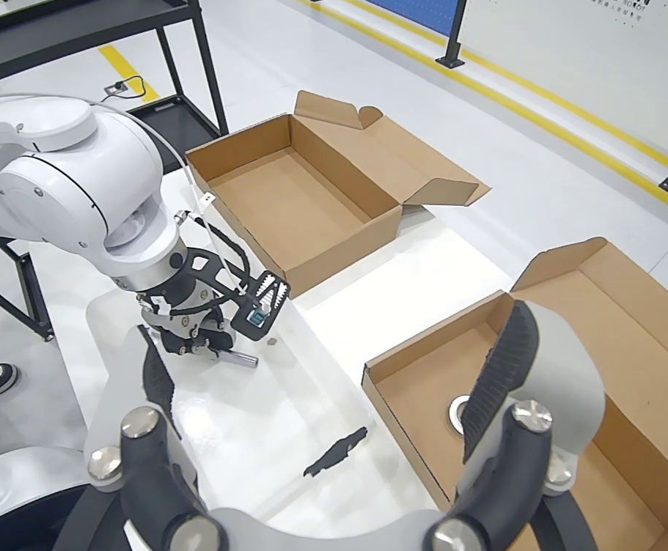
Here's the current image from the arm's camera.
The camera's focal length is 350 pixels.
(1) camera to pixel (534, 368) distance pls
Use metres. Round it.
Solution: Around 0.08 m.
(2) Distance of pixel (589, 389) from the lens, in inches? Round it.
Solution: Pixel (589, 389) sits about 3 in away.
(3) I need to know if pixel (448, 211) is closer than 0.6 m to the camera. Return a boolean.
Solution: False
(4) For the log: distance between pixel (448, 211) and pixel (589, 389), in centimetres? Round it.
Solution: Just about 148 cm.
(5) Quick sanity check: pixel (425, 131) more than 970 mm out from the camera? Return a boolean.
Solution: True
